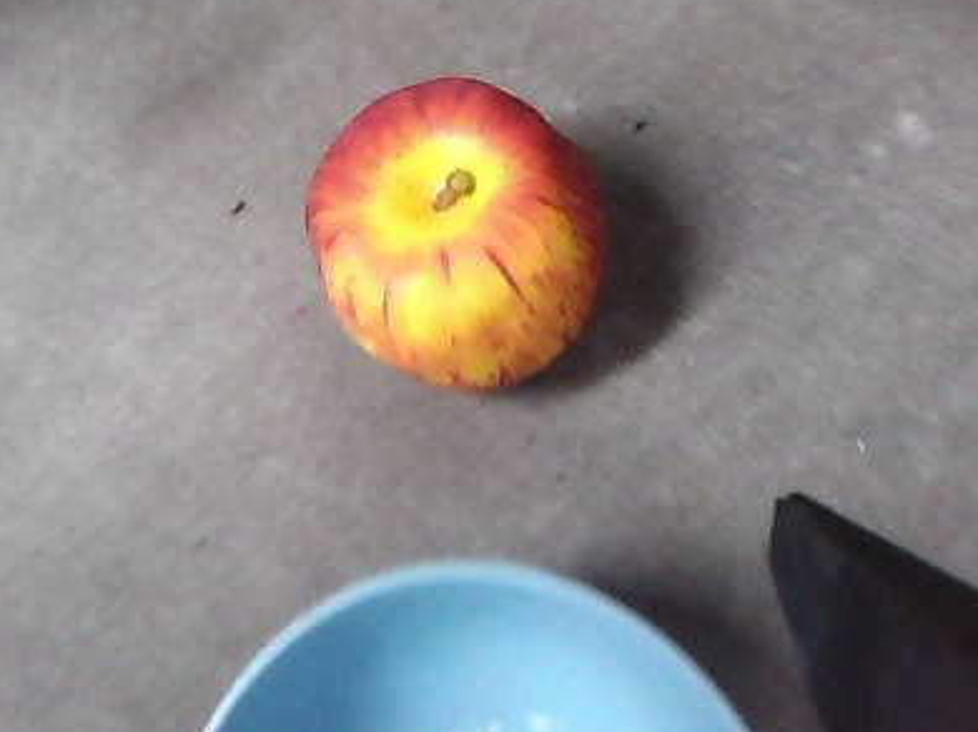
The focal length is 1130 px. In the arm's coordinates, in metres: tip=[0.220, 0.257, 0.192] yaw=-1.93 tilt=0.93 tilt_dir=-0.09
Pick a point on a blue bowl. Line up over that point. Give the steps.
Blue bowl: at (485, 730)
Where the gripper would land: (587, 725)
Offset right in the image ~ -0.025 m
Offset up in the image ~ 0.000 m
Image right, in the arm's axes = (cos(yaw), sin(yaw)) = (cos(-1.93), sin(-1.93)) = (-0.352, -0.936)
Image up, in the arm's axes = (-sin(yaw), cos(yaw)) = (0.936, -0.352)
Move = offset right * image right + offset up * image up = -0.025 * (-0.352, -0.936) + 0.000 * (0.936, -0.352) = (0.009, 0.023) m
Target = tip + move = (0.220, 0.257) + (0.009, 0.023) = (0.229, 0.280) m
Length of the move = sqrt(0.009**2 + 0.023**2) = 0.025 m
Lined up already (within 0.02 m)? 0.025 >= 0.02, so no
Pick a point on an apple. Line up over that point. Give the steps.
Apple: at (455, 234)
Where the gripper would land: (587, 725)
Offset right in the image ~ -0.012 m
Offset up in the image ~ 0.096 m
Image right, in the arm's axes = (cos(yaw), sin(yaw)) = (cos(-1.93), sin(-1.93)) = (-0.352, -0.936)
Image up, in the arm's axes = (-sin(yaw), cos(yaw)) = (0.936, -0.352)
Move = offset right * image right + offset up * image up = -0.012 * (-0.352, -0.936) + 0.096 * (0.936, -0.352) = (0.094, -0.023) m
Target = tip + move = (0.220, 0.257) + (0.094, -0.023) = (0.314, 0.234) m
Length of the move = sqrt(0.094**2 + (-0.023)**2) = 0.097 m
Lined up already (within 0.02 m)? 0.097 >= 0.02, so no
